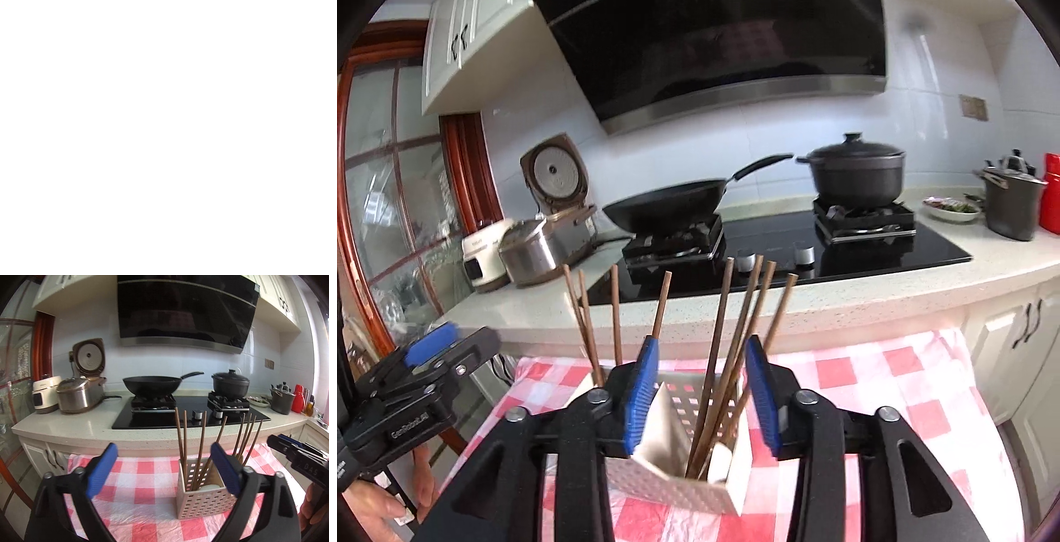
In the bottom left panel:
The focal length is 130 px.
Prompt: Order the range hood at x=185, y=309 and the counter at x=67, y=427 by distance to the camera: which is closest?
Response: counter

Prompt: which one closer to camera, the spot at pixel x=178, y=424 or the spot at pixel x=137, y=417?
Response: spot at pixel x=178, y=424

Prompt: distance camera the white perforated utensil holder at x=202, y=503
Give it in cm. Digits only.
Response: 18.2

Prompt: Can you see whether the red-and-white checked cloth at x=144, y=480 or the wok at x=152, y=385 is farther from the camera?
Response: wok

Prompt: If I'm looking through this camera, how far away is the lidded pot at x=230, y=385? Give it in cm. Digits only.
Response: 59.4

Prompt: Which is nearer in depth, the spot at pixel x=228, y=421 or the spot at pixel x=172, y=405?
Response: spot at pixel x=228, y=421

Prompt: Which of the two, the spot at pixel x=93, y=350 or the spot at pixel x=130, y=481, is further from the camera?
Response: spot at pixel x=93, y=350

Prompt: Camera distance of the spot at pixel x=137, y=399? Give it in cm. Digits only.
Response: 60.3

